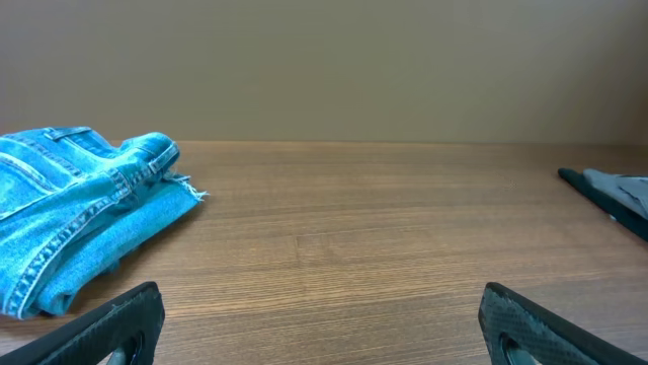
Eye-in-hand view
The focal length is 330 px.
range to the spot at (613, 26): 63.2 centimetres.
line length the spot at (279, 317) to the spot at (284, 82): 40.2 centimetres.
depth to the spot at (279, 317): 28.8 centimetres.
the spot at (189, 134) camera range: 57.8 centimetres.
camera range to the spot at (585, 47): 64.4 centimetres.
the spot at (498, 33) distance from the spot at (613, 26): 24.8 centimetres.
